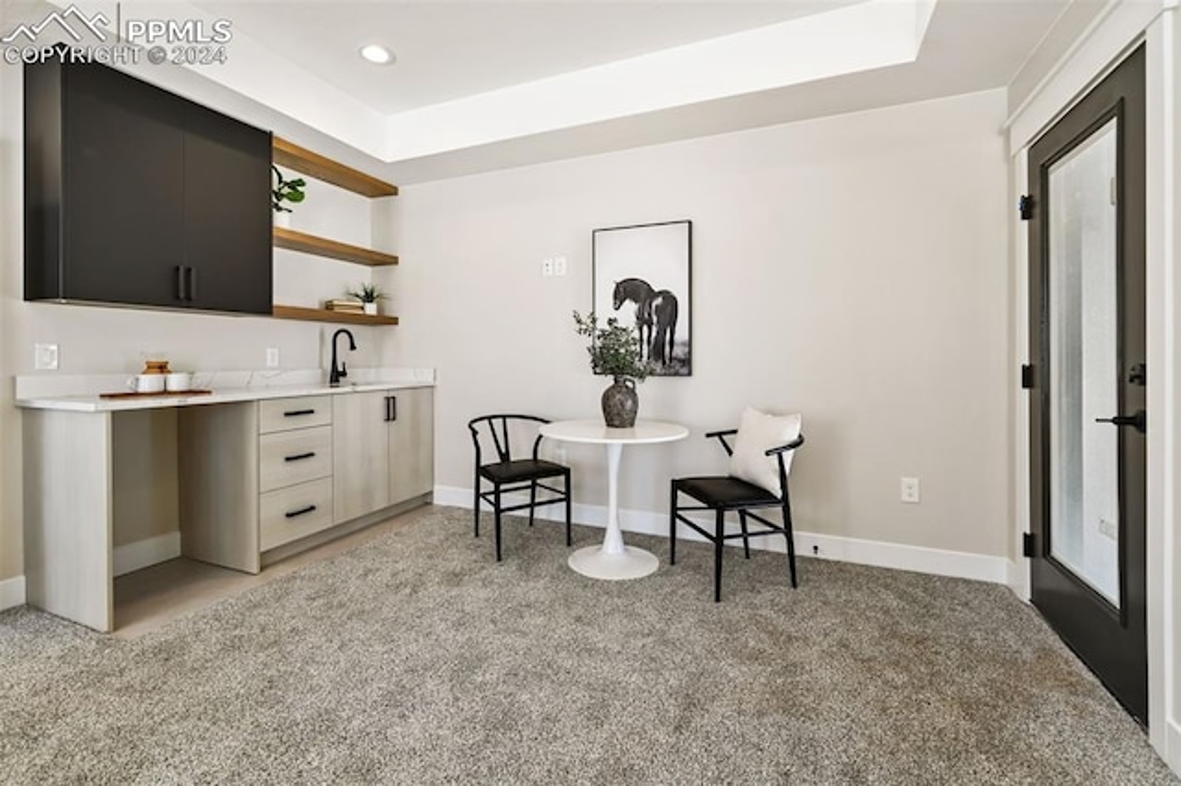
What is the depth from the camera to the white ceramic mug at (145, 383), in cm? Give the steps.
Edge pixels: (130, 383), (165, 382)
True size across the view ≈ 16.7 cm
Size in the image = sqrt((165 - 130)^2 + (383 - 382)^2) = 35 px
Focal length ≈ 550 px
Depth = focal length * true size / size in the image = 550 * 16.7 / 35 = 262.4 cm
